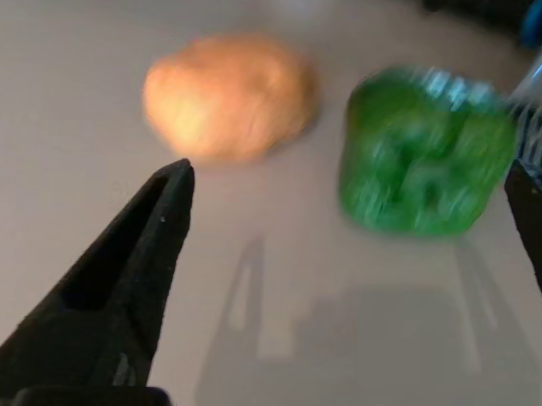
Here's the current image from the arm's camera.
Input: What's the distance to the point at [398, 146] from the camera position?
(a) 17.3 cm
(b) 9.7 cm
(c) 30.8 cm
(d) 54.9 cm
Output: (a)
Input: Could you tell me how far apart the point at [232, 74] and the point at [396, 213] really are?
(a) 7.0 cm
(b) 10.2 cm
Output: (b)
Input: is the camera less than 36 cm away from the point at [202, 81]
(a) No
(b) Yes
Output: (b)
